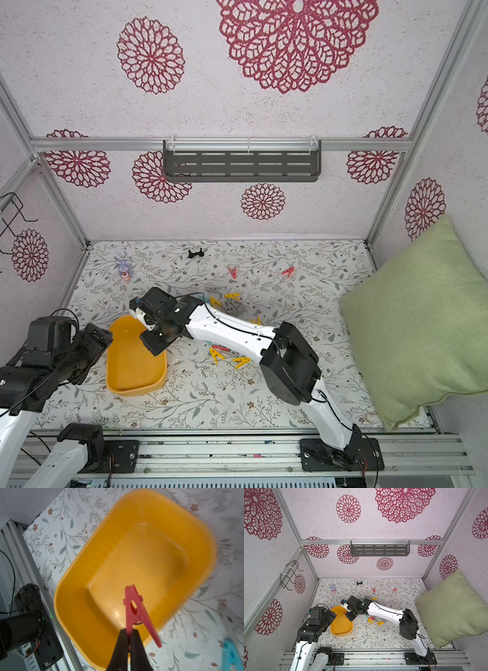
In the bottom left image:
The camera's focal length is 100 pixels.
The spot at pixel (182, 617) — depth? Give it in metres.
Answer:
0.180 m
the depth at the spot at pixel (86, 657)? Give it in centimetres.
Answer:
16.0 cm
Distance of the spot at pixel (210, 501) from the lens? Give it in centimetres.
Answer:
17.5 cm
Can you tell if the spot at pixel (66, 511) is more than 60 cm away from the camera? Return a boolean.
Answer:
false
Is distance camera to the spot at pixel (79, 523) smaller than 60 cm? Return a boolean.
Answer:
true
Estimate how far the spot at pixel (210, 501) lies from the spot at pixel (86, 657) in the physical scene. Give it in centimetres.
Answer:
32.6 cm
